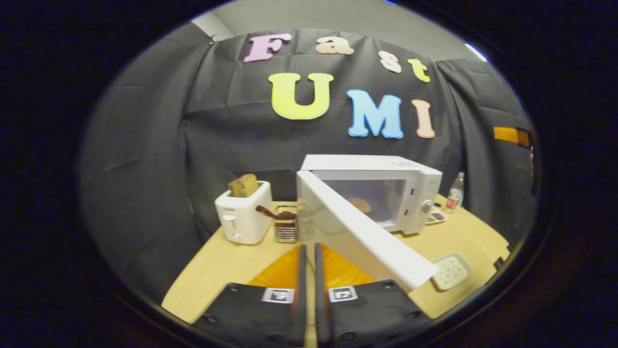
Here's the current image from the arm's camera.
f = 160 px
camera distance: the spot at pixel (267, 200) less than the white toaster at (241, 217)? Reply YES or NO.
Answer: NO
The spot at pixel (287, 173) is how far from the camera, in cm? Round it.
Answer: The depth is 78 cm.
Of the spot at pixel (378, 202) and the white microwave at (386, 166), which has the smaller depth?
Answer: The white microwave at (386, 166) is closer.
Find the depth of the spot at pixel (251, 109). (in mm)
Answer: About 676 mm.
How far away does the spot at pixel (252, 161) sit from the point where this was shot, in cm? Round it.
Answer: The spot at pixel (252, 161) sits about 73 cm away.
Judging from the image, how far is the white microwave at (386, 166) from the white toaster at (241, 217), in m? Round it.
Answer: My estimate is 0.46 m.
